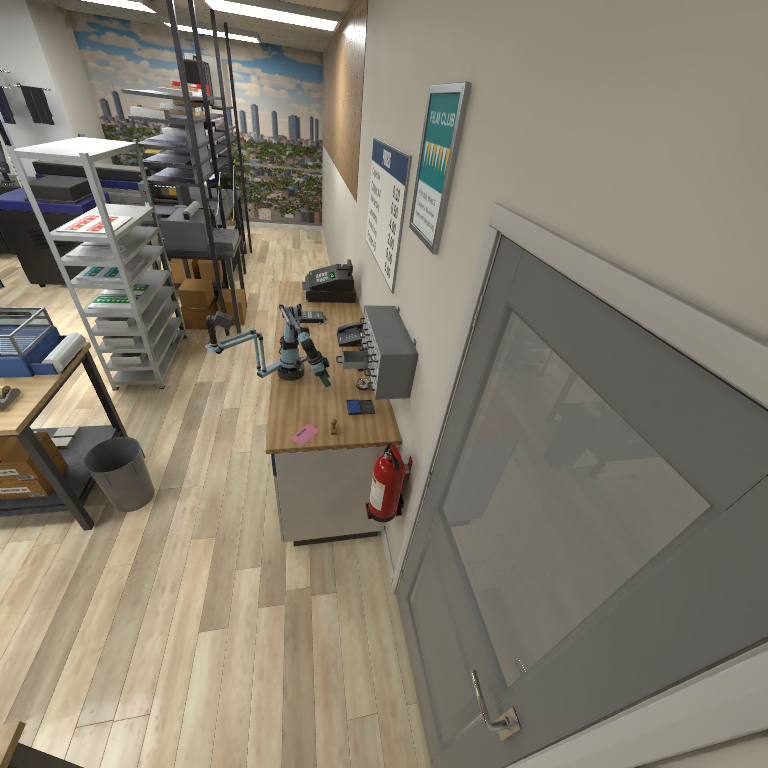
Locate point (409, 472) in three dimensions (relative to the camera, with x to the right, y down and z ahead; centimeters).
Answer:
(12.0, 41.6, 169.1)

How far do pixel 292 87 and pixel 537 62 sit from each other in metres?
7.318

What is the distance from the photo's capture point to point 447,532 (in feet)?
4.223

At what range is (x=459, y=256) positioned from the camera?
110.2 cm

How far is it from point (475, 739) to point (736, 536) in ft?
3.766

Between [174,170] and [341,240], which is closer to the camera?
[174,170]

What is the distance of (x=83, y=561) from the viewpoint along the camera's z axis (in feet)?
6.663

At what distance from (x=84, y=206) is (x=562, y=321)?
5.345 meters

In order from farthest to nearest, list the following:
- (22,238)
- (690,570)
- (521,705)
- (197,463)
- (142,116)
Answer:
(22,238)
(142,116)
(197,463)
(521,705)
(690,570)

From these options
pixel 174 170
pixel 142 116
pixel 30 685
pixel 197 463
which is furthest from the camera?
pixel 174 170

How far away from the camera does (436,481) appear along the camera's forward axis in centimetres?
136.4

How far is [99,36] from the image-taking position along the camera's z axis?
5.432 m

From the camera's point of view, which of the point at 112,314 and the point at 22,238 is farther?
the point at 22,238

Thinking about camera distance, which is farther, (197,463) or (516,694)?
(197,463)

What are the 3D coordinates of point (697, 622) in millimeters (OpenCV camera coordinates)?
(397, 302, 456)

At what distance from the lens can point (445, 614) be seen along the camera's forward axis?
4.346 ft

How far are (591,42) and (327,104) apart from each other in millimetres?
6233

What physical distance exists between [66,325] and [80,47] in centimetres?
490.4

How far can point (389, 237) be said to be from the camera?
6.228 ft

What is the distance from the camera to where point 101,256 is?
256.9 centimetres

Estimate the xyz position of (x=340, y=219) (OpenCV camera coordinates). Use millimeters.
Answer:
(-514, -1943, 4253)

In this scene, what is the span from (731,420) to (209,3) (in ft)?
15.979

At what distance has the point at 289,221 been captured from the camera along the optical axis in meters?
7.485
